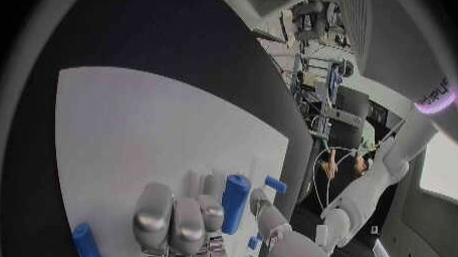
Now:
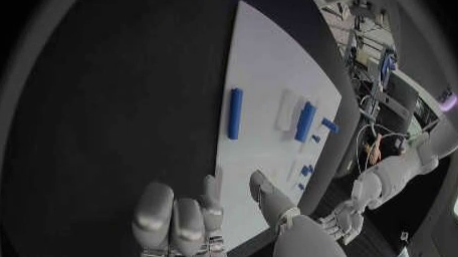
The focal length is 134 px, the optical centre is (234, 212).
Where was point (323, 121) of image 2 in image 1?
[268, 181]
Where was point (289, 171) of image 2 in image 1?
[229, 255]
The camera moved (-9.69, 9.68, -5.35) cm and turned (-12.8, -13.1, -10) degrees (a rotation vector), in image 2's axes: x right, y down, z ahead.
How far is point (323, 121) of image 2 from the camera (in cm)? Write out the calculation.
Match in image 1: (268, 181)
Lens distortion: too large to triangulate
Depth by eye ≈ 26.6 cm
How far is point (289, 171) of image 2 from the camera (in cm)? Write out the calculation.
Match in image 1: (229, 255)
Lens distortion: too large to triangulate
Depth by eye ≈ 31.9 cm
